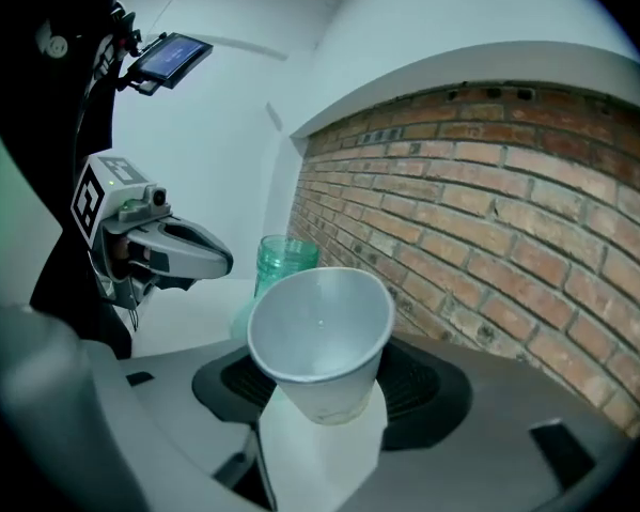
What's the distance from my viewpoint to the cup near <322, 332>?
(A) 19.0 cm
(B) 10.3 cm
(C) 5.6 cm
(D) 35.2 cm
(B)
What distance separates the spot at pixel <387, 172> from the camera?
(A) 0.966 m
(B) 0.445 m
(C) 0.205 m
(B)
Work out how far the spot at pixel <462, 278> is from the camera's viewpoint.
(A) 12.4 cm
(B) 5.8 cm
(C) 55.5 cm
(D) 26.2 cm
(D)
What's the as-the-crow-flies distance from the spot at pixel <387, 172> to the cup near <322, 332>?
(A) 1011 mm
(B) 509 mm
(B)
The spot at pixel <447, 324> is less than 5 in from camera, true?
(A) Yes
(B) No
(B)
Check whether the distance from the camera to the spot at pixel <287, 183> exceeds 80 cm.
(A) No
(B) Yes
(B)
